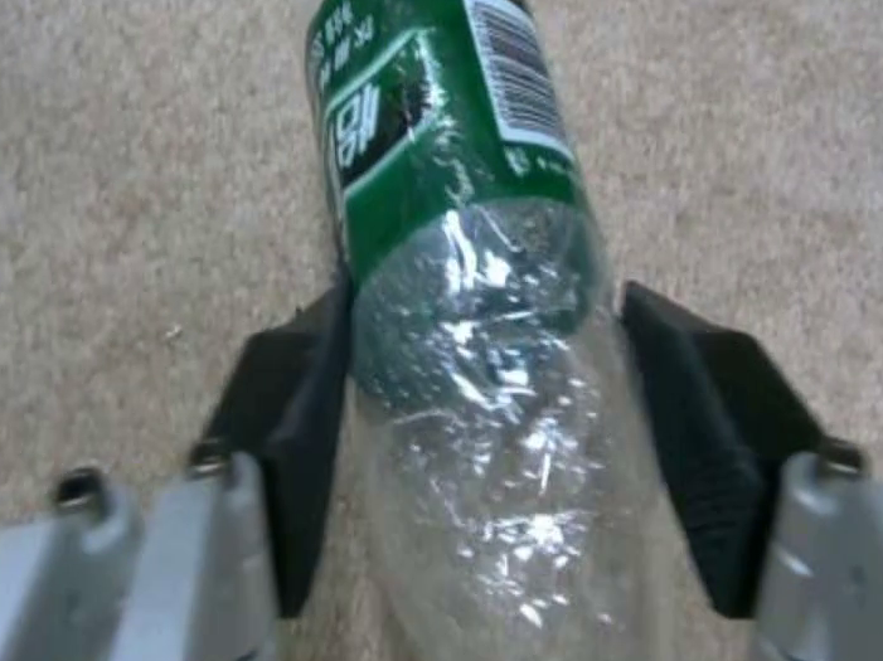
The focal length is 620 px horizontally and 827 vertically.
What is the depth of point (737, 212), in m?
0.196
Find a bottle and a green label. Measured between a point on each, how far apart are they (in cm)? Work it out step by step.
Bottle: pixel (514, 504), depth ≈ 10.1 cm
Green label: pixel (438, 120), depth ≈ 11.7 cm
Offset in the image plane ≈ 5.2 cm
Depth offset = 11.7 − 10.1 = 1.6 cm
Distance = √(offset in the image plane² + depth offset²) = √(5.2² + 1.6²) = 5.4 cm
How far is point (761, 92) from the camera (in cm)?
22.1
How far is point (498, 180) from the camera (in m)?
0.114
